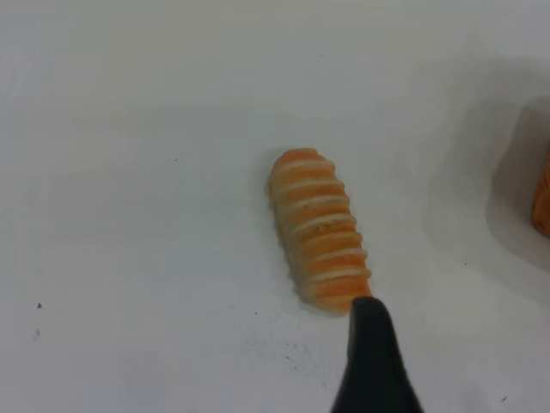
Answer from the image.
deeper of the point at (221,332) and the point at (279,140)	point at (279,140)
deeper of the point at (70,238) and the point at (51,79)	point at (51,79)
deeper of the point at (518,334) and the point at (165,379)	point at (518,334)
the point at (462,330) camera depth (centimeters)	40.3
